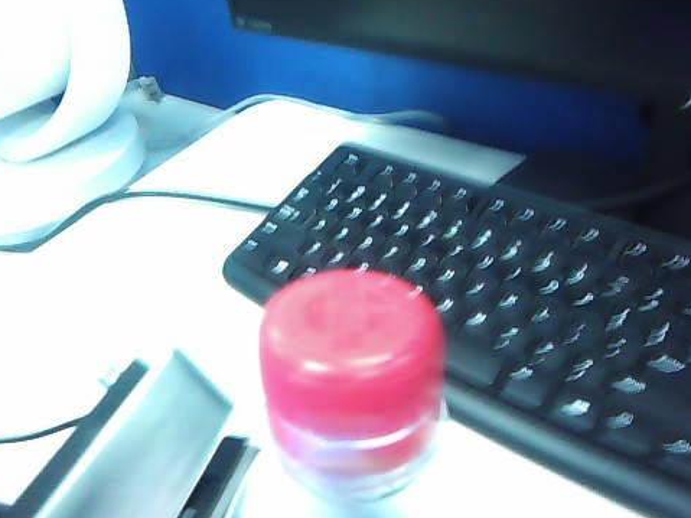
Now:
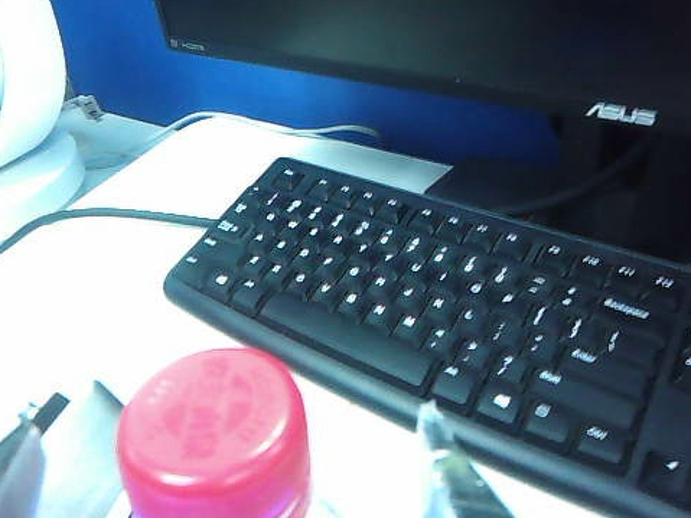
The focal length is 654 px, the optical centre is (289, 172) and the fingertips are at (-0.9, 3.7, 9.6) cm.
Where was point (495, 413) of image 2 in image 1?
[572, 418]
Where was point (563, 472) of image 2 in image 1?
[643, 486]
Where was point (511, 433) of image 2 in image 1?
[587, 440]
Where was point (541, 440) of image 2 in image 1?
[620, 450]
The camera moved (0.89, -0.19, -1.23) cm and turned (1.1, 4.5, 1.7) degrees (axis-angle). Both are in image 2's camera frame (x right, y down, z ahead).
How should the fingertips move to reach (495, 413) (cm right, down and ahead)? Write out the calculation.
Same point in image 1: (572, 418)
Lens distortion: small
Corrected for the turn = (572, 418) rotated by (-1.1, -4.5, -1.7) degrees = (522, 417)
Disparity in x = 522 - 495 = 27 px
Pixels from centre = 522 - 289 = 233 px
Depth = (focal length · move right - pixels from centre · move ahead) / disparity = (654 · 0.89 - 233 · (-1.23)) / 27 = (582.06 - (-286.59)) / 27 = 868.65 / 27 = 32.2 cm
Right of the camera ≈ 10.0 cm
Down from the camera ≈ 11.8 cm
From the fingertips = (right, down, depth) - fingertips = (10.0, 11.8, 32.2) - (-0.9, 3.7, 9.6) = (10.9, 8.1, 22.6) cm
Between the fingers? no
